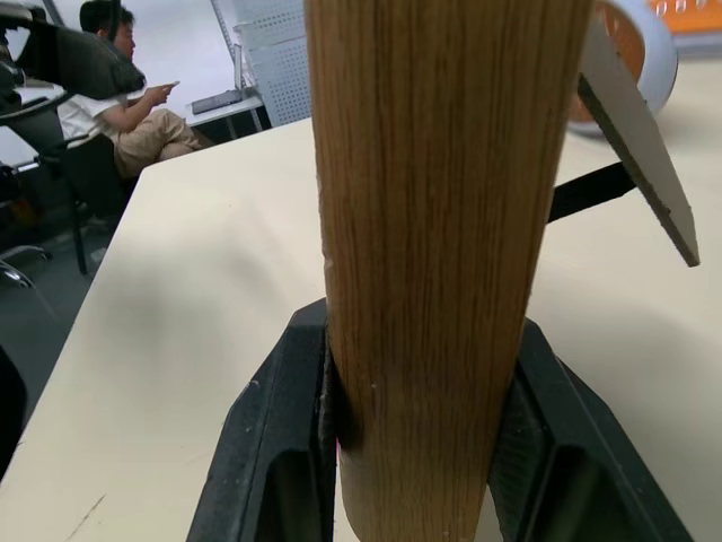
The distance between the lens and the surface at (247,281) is 270mm.
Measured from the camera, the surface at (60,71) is 213mm away.
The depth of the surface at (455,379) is 64mm.
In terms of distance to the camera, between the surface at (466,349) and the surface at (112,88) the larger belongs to the surface at (112,88).
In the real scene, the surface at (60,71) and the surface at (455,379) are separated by 245mm, point to point.
